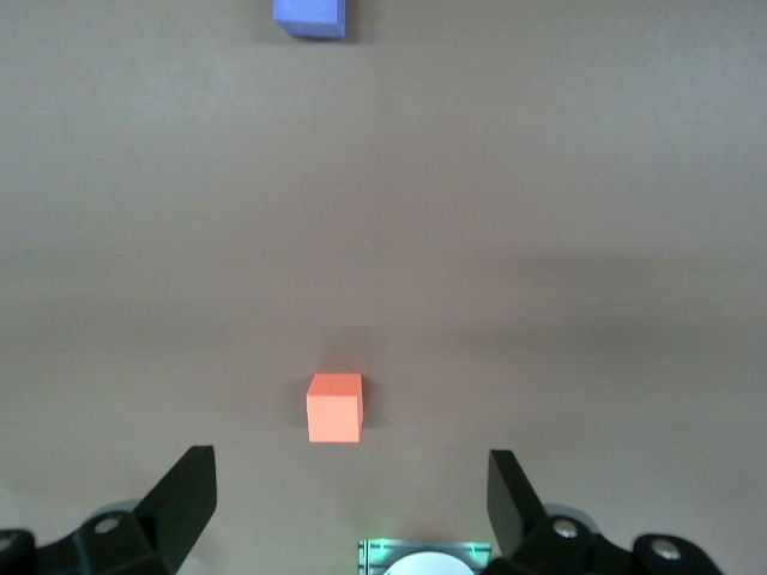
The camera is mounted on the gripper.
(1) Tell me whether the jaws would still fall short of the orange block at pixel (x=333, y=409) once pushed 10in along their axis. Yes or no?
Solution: Yes.
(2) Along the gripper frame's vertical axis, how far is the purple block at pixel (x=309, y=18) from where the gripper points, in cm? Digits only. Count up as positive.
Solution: 27.6
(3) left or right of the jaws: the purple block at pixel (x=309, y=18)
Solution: left
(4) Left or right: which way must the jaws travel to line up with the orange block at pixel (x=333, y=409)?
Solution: left
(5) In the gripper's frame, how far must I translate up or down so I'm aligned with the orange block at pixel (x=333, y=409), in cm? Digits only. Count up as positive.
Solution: -12.7
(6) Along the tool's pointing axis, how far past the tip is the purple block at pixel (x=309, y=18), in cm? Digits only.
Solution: 29.2
